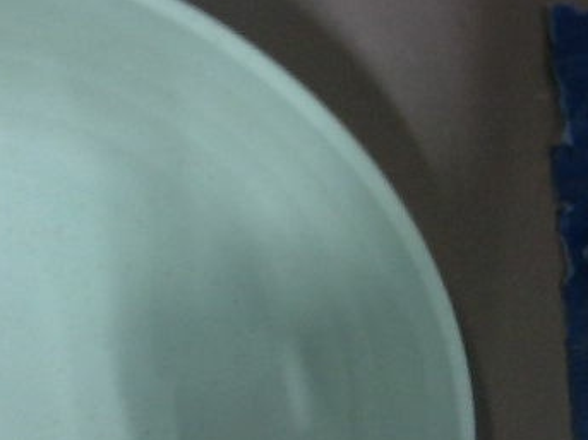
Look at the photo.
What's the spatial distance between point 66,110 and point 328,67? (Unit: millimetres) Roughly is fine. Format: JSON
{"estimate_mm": 49}
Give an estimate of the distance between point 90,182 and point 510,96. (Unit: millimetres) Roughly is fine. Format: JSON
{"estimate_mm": 81}
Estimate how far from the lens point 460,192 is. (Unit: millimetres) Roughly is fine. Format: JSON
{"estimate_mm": 156}
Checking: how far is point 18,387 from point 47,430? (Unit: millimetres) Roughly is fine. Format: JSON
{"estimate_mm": 11}
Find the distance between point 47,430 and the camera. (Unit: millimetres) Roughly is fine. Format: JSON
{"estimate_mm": 166}
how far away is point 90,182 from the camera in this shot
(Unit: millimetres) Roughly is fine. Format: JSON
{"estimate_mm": 151}
